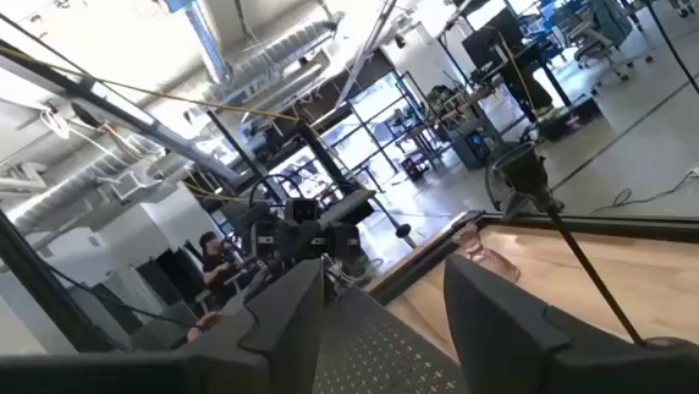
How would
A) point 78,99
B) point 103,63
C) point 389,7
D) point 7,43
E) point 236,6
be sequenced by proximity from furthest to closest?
1. point 389,7
2. point 236,6
3. point 103,63
4. point 78,99
5. point 7,43

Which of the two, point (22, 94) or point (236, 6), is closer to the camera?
point (22, 94)

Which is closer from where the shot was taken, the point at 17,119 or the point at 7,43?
the point at 7,43

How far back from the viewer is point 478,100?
15.663 ft

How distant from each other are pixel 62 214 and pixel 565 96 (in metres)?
5.635

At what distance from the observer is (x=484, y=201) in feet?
11.602

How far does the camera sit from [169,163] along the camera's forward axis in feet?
14.943

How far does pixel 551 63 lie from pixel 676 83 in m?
1.722

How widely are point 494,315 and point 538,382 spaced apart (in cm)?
1.5

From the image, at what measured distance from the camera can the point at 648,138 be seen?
2.763 meters

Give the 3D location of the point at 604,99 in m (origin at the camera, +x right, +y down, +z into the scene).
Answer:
(2.742, -1.044, 4.244)

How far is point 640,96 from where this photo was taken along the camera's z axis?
3.638 metres

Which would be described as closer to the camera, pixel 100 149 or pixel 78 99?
pixel 78 99

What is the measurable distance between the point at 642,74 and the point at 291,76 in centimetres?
390.4

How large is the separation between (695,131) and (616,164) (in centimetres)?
45.7

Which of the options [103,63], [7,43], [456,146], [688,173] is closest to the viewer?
[688,173]

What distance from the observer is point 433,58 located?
4.880 m

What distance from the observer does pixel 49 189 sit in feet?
13.188

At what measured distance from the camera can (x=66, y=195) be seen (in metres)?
4.164

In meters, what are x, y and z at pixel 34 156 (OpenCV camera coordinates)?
(-3.110, -0.404, 3.902)

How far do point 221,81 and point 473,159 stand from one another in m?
3.060

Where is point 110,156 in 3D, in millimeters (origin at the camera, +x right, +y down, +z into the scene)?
(-2527, -432, 4190)

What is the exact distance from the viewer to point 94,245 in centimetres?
428.9
